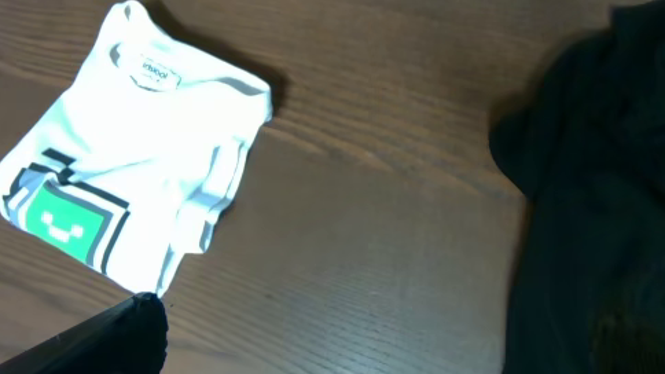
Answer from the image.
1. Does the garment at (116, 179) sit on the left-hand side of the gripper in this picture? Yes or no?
Yes
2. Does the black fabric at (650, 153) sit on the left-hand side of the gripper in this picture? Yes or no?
No
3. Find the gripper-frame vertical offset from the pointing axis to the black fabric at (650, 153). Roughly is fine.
It's 0.07 metres down in the gripper's frame.
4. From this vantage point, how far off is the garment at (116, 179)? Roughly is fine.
Maybe 0.37 metres.
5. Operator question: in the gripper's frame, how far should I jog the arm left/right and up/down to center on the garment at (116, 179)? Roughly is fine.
You'd move 0.21 metres left and 0.10 metres down.
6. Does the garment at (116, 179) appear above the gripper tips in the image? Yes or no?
Yes.
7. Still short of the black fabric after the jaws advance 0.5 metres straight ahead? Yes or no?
No
